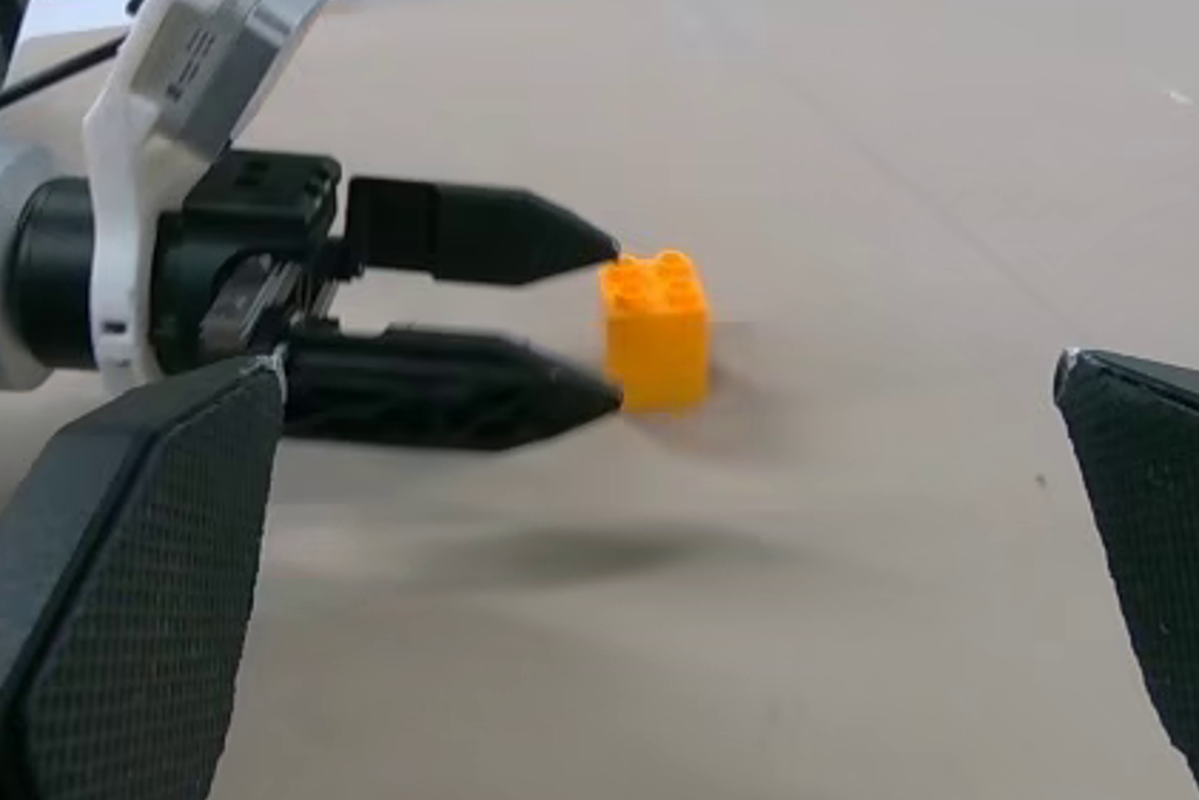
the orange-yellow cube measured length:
0.046 metres.
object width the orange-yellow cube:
0.030 metres.
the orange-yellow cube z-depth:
0.328 metres.
